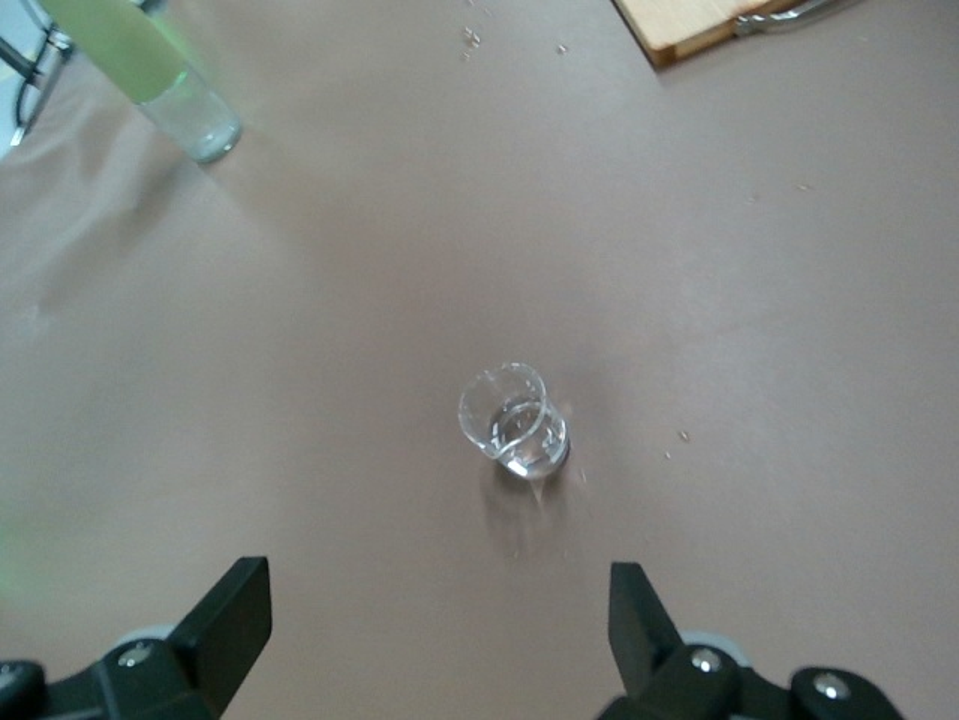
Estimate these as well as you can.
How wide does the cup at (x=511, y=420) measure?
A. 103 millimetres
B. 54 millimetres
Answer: B. 54 millimetres
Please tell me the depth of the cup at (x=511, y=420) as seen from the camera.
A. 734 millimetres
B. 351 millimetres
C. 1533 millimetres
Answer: B. 351 millimetres
